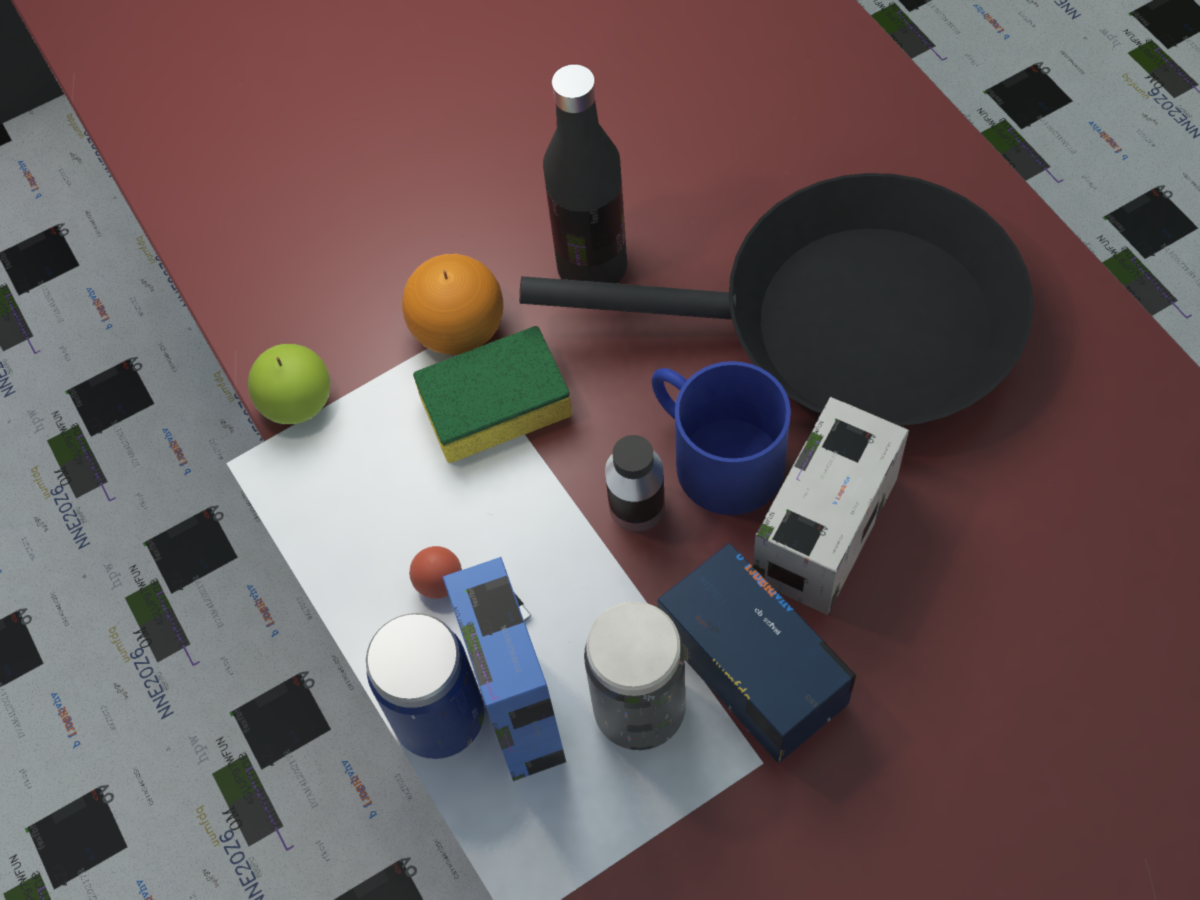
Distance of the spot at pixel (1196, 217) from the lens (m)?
2.31 meters
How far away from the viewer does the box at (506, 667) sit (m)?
1.00 meters
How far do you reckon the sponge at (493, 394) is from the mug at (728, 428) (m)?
0.19 meters
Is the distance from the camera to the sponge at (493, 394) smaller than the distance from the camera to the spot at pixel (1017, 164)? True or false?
True
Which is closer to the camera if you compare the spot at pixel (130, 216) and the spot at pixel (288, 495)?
The spot at pixel (288, 495)
